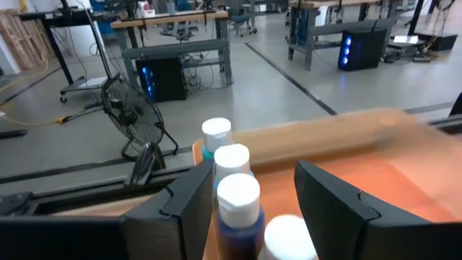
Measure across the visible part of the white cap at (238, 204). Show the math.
Actual size: about 3.3 cm
Edge pixels: (238, 173), (238, 227)
Size in pixels = 227 - 173 = 54 px
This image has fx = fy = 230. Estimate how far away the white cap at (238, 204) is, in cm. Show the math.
Depth = focal length * actual size / size in pixels = 230 * 3.3 / 54 = 14.1 cm
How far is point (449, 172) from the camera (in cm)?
23.0
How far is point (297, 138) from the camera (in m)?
0.291
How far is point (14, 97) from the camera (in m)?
3.125
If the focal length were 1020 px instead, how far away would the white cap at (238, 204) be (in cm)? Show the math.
Depth = focal length * actual size / size in pixels = 1020 * 3.3 / 54 = 62.3 cm
